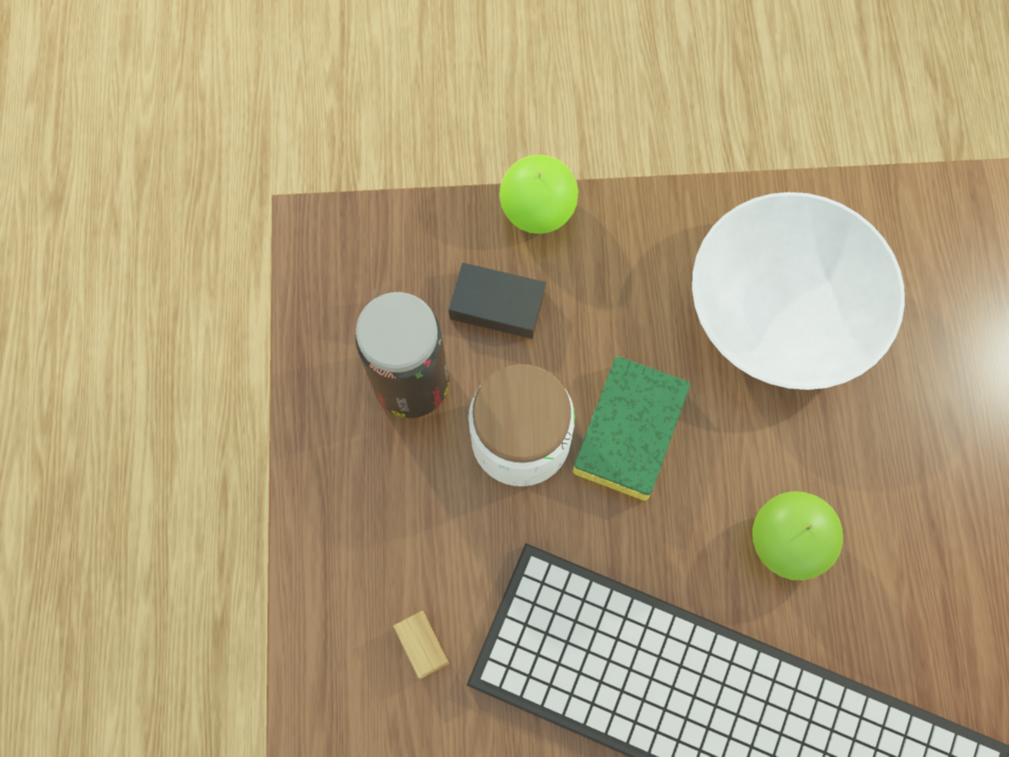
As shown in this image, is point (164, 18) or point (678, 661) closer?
point (678, 661)

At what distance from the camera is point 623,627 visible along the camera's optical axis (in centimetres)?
95.5

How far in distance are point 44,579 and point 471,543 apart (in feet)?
3.225

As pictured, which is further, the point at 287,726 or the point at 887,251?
the point at 887,251

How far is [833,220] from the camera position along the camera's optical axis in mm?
1042

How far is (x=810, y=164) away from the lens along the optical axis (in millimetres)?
1899

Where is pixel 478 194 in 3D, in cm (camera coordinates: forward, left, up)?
(109.5, 2.5, 17.9)

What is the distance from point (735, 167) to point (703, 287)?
0.933m

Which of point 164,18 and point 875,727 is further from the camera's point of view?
point 164,18

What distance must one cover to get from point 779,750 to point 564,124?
124.9 cm

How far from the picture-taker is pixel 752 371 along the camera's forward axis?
1.001 meters

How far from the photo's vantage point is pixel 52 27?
1.988 m

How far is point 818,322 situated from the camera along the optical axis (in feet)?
3.443

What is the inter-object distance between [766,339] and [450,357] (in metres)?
0.294

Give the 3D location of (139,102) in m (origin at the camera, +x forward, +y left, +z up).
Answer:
(1.942, 0.630, 0.476)

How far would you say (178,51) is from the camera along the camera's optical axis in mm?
1972

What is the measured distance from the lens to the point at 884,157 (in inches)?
74.88
